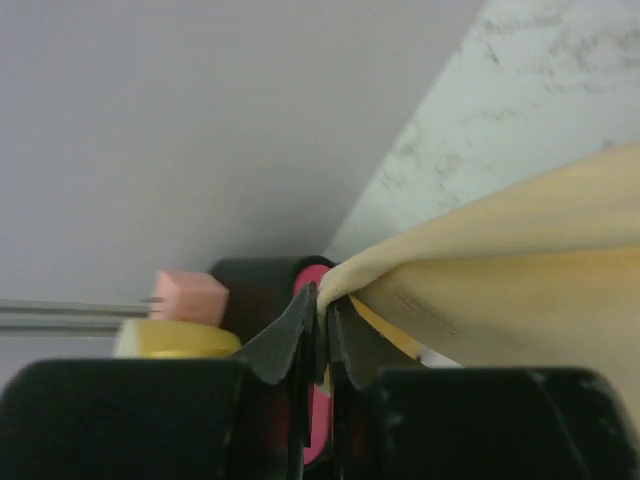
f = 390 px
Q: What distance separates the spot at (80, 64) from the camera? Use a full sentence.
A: Looking through the camera, the spot at (80, 64) is about 12.9 inches away.
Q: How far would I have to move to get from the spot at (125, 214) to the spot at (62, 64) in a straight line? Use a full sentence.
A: The vector from the spot at (125, 214) to the spot at (62, 64) has a length of 6.3 inches.
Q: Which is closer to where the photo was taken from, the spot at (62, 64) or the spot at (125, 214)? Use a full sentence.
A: Comparing how far the spot at (62, 64) and the spot at (125, 214) are from the camera, the nearer is the spot at (62, 64).
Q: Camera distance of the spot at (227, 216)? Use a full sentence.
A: In camera coordinates, the spot at (227, 216) has a depth of 19.4 inches.
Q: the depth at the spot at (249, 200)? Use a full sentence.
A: In camera coordinates, the spot at (249, 200) has a depth of 19.4 inches.
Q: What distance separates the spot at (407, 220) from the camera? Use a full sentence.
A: Looking through the camera, the spot at (407, 220) is about 19.4 inches away.
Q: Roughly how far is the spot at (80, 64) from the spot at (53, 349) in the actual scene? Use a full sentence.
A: The estimated distance from the spot at (53, 349) to the spot at (80, 64) is 12.7 inches.
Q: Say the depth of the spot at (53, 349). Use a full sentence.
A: Relative to the camera, the spot at (53, 349) sits at a depth of 17.9 inches.
